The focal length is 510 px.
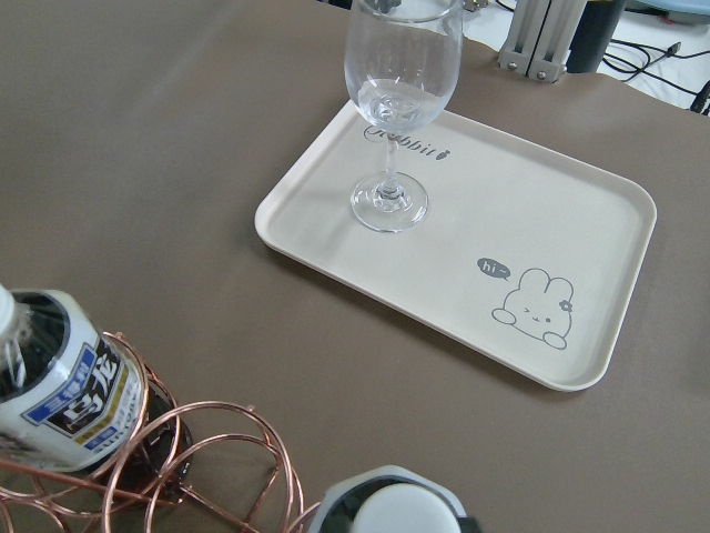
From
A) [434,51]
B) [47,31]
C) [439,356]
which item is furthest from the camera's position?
[47,31]

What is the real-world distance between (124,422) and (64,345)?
0.194ft

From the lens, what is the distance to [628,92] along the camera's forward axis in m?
0.540

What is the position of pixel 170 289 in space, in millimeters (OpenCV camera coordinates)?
(-153, 20, 421)

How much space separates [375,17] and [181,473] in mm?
305

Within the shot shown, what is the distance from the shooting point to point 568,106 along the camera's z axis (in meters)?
0.532

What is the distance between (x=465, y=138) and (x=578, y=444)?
29.6 centimetres

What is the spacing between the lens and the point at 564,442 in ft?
1.166

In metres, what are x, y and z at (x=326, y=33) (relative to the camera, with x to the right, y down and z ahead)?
(-0.035, -0.270, 0.601)

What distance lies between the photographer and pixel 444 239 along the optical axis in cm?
44.5

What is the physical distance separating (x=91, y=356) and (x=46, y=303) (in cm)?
2.9

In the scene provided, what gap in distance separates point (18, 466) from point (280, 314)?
220 millimetres

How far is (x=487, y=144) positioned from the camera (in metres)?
0.503

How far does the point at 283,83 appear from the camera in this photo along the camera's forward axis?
0.554 meters

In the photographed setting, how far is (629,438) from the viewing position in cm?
35.6

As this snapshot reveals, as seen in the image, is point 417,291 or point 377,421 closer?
point 377,421

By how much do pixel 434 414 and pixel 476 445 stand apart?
0.114 ft

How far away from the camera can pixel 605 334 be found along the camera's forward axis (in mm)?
394

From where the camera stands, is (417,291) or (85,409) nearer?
(85,409)

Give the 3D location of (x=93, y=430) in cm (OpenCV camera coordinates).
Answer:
(-11.9, 7.5, 23.2)

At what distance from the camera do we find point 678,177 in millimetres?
481

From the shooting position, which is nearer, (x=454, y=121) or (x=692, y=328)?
(x=692, y=328)

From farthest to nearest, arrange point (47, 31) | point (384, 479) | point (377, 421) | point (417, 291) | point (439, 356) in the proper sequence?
1. point (47, 31)
2. point (417, 291)
3. point (439, 356)
4. point (377, 421)
5. point (384, 479)
